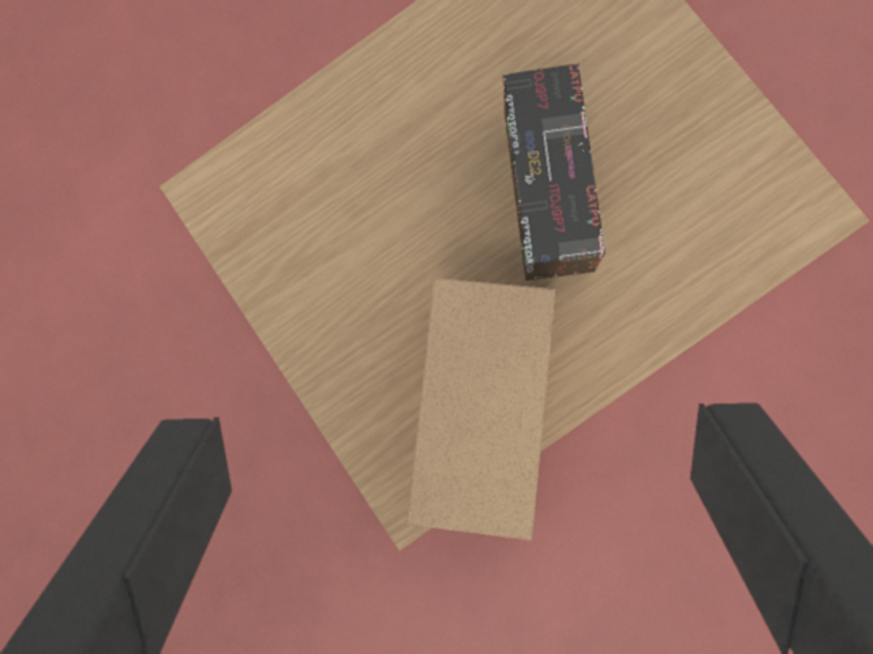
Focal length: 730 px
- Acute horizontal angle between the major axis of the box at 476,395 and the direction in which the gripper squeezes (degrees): 82
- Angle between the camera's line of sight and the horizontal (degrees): 81
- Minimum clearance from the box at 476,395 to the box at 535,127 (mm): 9
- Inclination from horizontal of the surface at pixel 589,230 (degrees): 0
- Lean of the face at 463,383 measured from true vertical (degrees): 90
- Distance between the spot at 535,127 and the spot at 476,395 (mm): 117
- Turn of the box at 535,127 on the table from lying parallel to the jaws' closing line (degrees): 85
